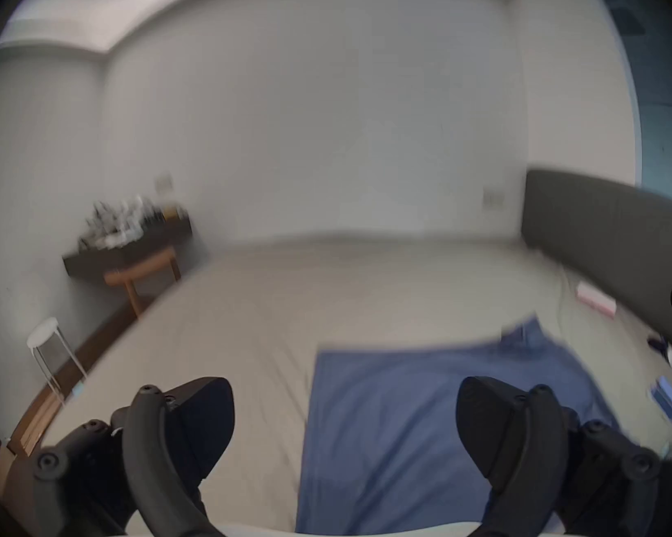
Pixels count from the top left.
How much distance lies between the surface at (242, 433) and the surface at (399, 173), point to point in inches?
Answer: 52.7 inches
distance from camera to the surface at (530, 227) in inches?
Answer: 44.9 inches
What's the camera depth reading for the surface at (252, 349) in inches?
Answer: 22.5 inches
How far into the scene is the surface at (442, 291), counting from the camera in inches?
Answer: 30.9 inches
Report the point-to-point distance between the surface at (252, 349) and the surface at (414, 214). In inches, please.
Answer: 45.2 inches
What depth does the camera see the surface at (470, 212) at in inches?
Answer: 50.4 inches
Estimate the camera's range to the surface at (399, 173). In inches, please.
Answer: 48.1 inches
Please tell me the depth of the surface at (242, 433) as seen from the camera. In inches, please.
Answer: 13.6 inches
